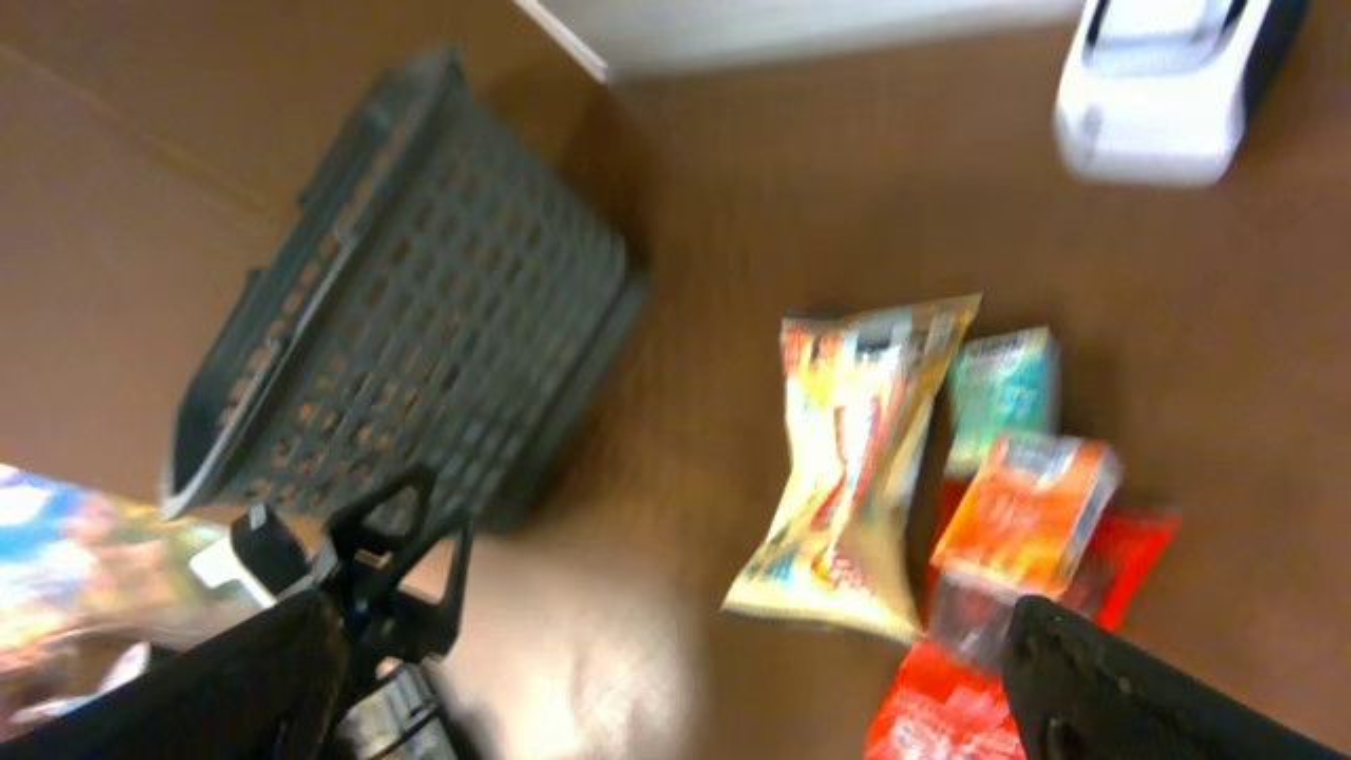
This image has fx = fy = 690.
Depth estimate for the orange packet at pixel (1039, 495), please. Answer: 31.3cm
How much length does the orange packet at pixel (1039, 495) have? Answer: 7.6cm
